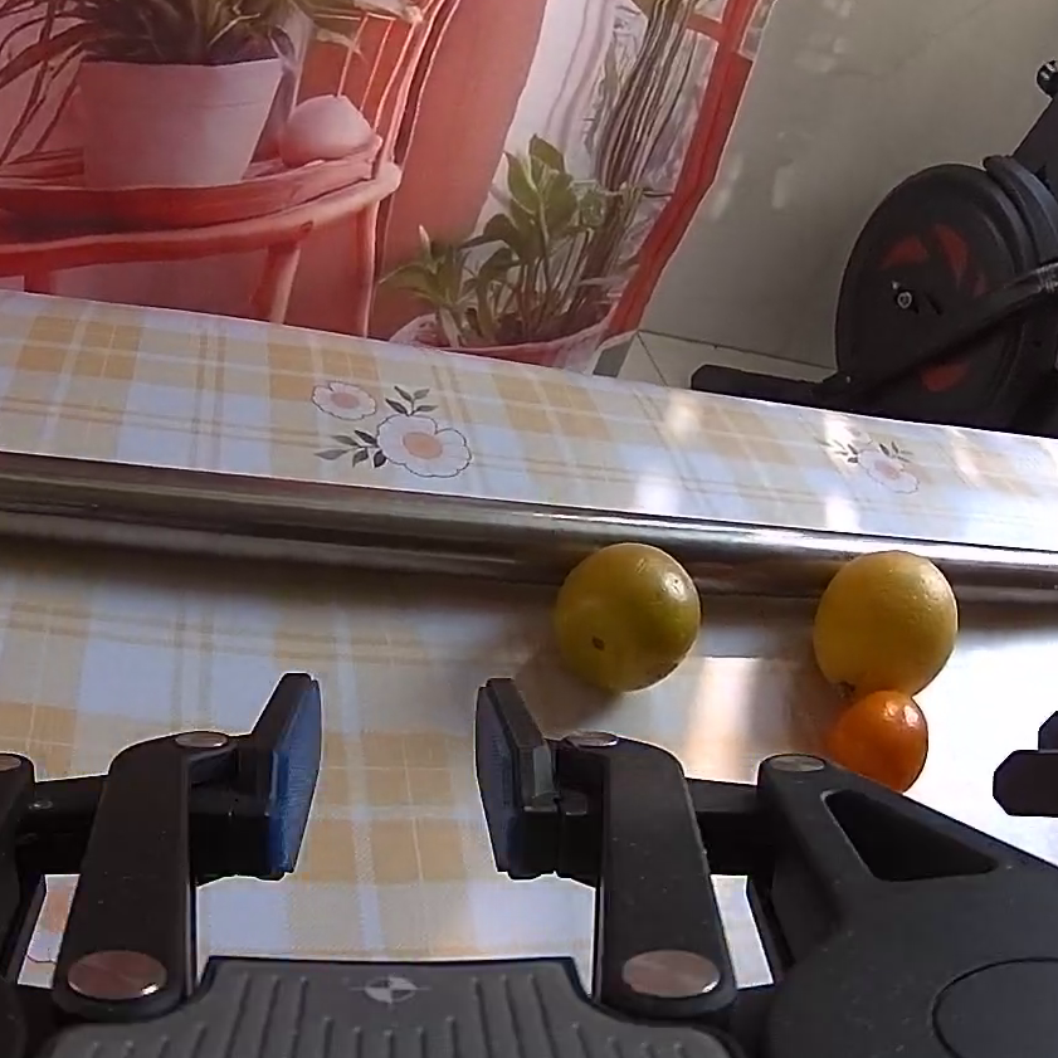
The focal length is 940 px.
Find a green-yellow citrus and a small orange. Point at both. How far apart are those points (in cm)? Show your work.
Green-yellow citrus: at (625, 615), depth ≈ 27.2 cm
Small orange: at (877, 739), depth ≈ 26.8 cm
Offset in the image plane ≈ 9.8 cm
Depth offset = 27.2 − 26.8 = 0.4 cm
Distance = √(offset in the image plane² + depth offset²) = √(9.8² + 0.4²) = 9.8 cm
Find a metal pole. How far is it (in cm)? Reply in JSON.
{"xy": [208, 493], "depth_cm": 28.4}
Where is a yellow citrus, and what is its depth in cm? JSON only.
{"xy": [886, 622], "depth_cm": 28.8}
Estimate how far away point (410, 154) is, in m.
0.70
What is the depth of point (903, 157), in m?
1.37
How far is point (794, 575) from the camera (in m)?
0.33
